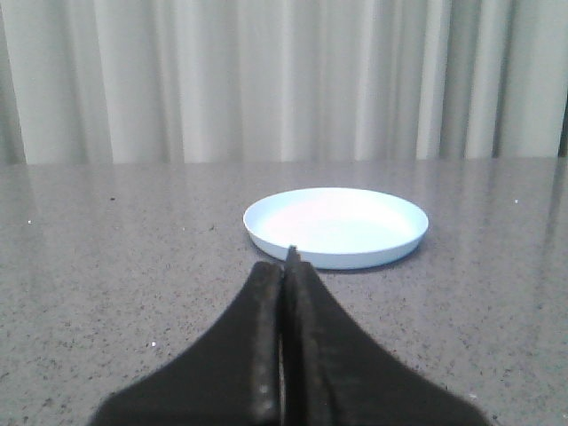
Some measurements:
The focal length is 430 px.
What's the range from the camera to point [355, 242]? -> 0.429 m
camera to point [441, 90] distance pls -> 0.743 m
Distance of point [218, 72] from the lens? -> 0.737 m
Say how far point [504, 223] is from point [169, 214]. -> 0.378 m
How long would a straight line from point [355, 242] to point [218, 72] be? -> 0.438 m
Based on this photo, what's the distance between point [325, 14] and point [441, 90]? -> 0.234 m
